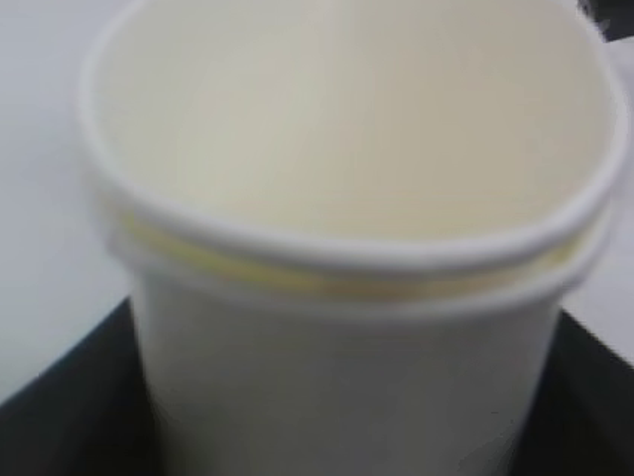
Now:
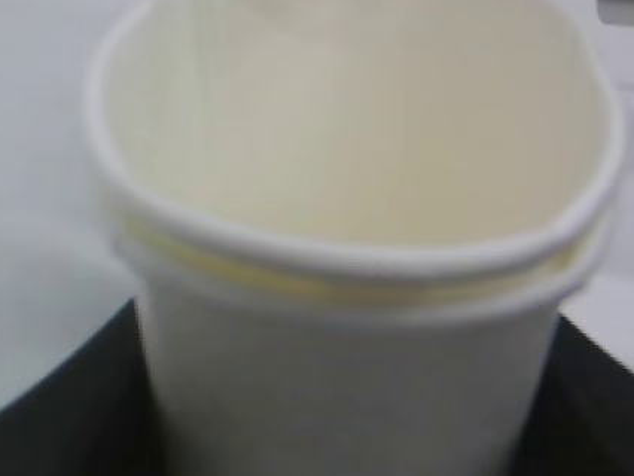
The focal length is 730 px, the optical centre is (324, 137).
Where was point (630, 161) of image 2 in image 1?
out of view
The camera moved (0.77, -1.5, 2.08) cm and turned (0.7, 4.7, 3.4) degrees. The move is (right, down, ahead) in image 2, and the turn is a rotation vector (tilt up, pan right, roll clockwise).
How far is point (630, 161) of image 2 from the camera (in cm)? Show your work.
In image 1: out of view, so can't triangulate
Depth by eye ≈ 32.0 cm
